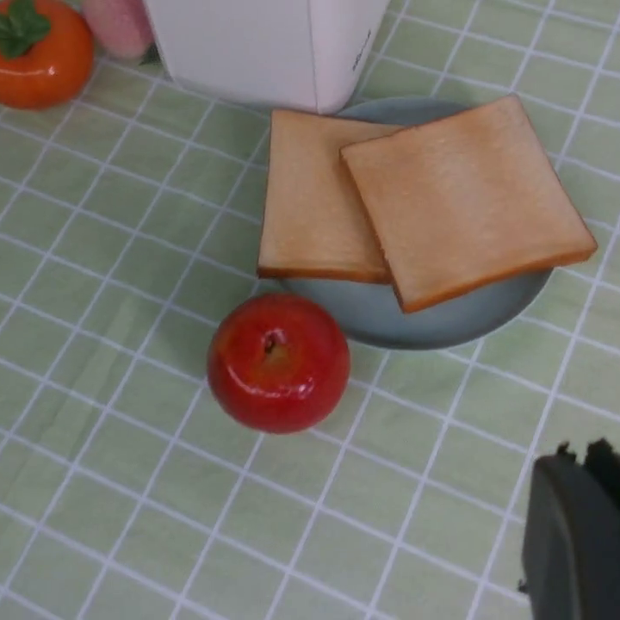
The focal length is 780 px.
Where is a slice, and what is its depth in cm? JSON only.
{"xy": [474, 216], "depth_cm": 46.3}
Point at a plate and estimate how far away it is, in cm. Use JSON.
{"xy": [466, 317], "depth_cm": 47.5}
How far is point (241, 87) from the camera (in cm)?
51.6
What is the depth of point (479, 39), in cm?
56.5
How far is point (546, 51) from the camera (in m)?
0.55
